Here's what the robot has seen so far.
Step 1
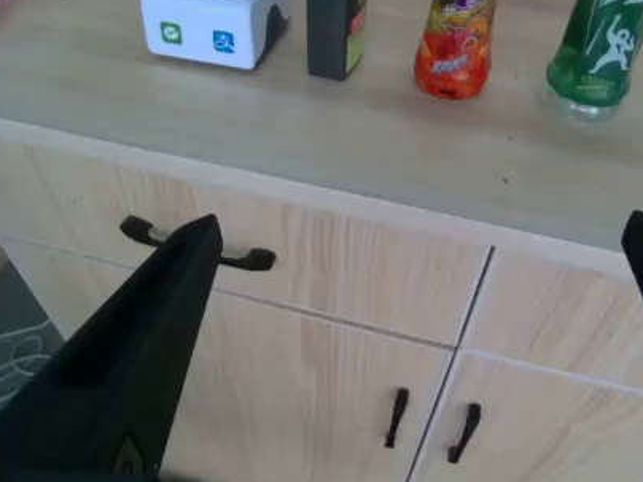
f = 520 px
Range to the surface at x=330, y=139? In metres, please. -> The depth is 0.415 m.
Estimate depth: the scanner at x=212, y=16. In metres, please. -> It's 0.438 m away.
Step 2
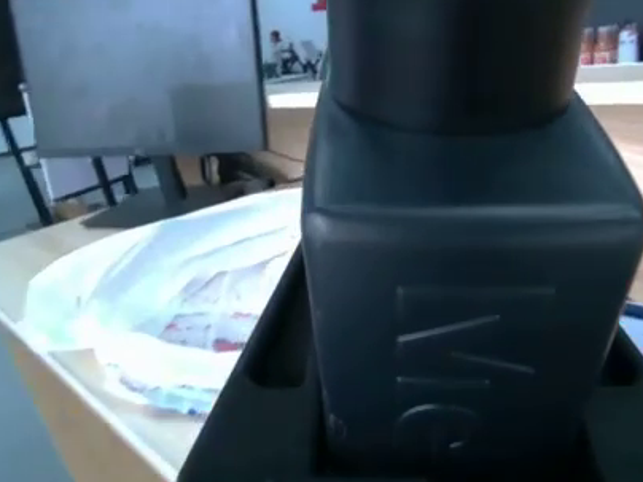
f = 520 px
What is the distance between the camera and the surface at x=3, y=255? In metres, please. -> The depth is 0.913 m.
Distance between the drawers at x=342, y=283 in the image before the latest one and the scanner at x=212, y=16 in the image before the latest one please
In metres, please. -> Roughly 0.241 m.
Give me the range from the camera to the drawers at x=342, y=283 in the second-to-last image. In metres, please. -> Maybe 0.437 m.
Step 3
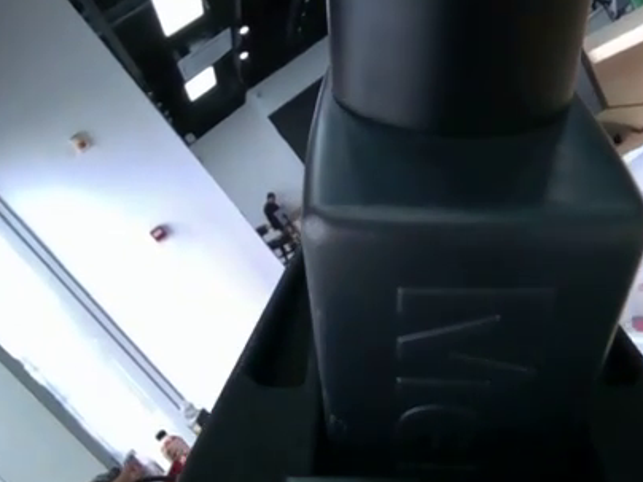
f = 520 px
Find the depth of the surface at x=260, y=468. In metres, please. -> It's 0.069 m away.
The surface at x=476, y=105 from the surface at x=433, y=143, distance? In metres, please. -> Looks like 0.007 m.
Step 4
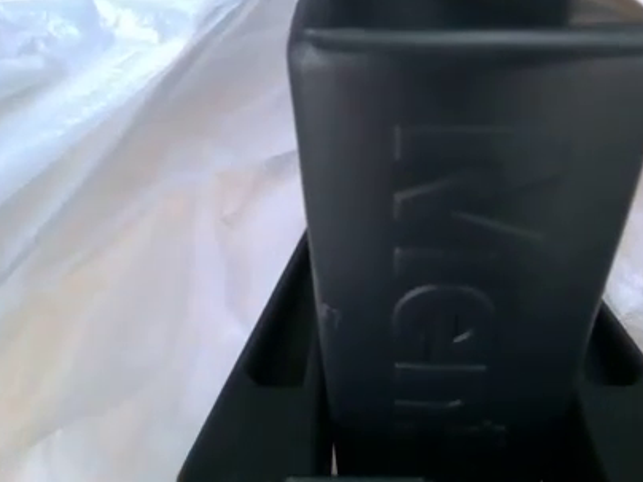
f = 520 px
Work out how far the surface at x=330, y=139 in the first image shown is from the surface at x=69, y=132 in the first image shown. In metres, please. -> Straight line: 0.194 m.
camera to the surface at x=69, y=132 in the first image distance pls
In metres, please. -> Approximately 0.418 m.
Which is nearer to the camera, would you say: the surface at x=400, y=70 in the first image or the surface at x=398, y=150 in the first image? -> The surface at x=398, y=150 in the first image is closer.
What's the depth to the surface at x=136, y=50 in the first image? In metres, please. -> Maybe 0.489 m.
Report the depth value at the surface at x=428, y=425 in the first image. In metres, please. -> Looks like 0.613 m.
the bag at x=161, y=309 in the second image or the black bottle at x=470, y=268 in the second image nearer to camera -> The black bottle is closer.
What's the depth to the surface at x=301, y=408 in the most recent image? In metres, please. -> That's 0.074 m.
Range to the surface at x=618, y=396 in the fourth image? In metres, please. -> Estimated at 0.071 m.
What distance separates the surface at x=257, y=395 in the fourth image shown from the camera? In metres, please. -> Close to 0.077 m.
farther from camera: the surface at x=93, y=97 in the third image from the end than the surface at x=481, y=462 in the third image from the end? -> yes
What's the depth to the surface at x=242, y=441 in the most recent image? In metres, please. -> 0.070 m.
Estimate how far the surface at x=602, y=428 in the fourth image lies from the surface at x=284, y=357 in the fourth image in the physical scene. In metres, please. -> It comes to 0.049 m.
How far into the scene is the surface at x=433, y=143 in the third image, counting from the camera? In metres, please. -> That's 0.062 m.
